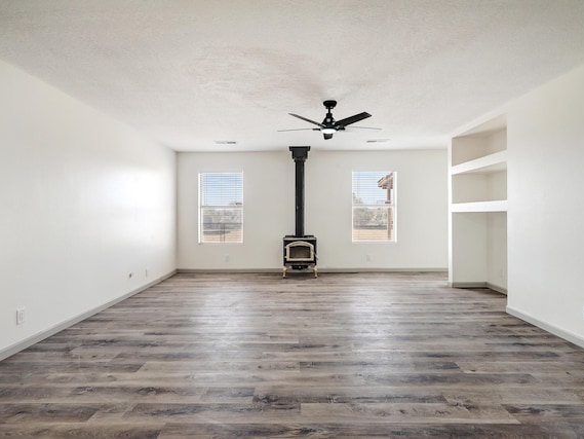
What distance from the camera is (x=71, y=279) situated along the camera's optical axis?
139 inches

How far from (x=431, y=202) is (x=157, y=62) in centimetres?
568

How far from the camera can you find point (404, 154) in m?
6.63

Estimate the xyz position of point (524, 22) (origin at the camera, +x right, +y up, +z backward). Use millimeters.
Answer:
(1569, 1327, -2153)

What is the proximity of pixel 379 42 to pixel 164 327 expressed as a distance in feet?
11.0

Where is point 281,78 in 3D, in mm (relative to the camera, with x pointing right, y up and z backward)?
(-97, 1339, -3065)

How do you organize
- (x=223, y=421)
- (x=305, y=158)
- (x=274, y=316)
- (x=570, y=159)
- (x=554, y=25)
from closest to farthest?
(x=223, y=421)
(x=554, y=25)
(x=570, y=159)
(x=274, y=316)
(x=305, y=158)

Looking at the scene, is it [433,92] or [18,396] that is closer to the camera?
[18,396]

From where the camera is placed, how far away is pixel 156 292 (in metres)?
5.03

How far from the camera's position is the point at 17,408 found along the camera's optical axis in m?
1.98

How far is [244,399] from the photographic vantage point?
81.2 inches

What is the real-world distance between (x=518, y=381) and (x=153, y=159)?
564cm

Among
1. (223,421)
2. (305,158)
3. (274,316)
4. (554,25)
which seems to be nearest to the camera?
(223,421)

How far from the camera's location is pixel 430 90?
338 cm

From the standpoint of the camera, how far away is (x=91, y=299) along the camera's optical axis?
388 centimetres

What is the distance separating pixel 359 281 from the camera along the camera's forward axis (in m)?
5.78

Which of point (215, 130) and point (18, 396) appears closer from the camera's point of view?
point (18, 396)

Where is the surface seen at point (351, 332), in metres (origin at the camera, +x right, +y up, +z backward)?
(0.60, -1.14, -3.23)

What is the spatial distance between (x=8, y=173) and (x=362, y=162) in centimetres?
557

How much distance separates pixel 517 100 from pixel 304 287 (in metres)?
3.85

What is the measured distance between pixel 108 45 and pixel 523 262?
14.8 ft

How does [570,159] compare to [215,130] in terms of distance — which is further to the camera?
[215,130]

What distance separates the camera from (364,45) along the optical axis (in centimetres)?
246
